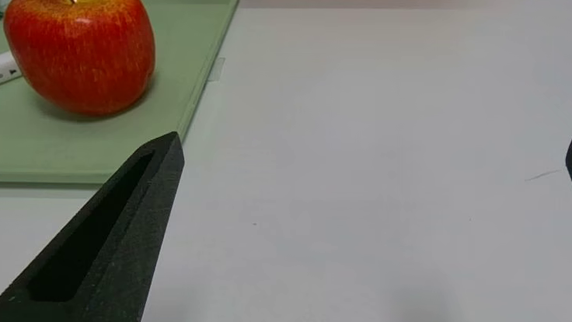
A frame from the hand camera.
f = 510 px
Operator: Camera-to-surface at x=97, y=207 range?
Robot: 9.3 cm
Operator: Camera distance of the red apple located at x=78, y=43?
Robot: 27.5 cm
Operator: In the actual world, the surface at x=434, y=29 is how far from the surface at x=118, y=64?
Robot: 23.5 cm
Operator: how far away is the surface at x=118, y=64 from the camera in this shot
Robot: 29.1 cm
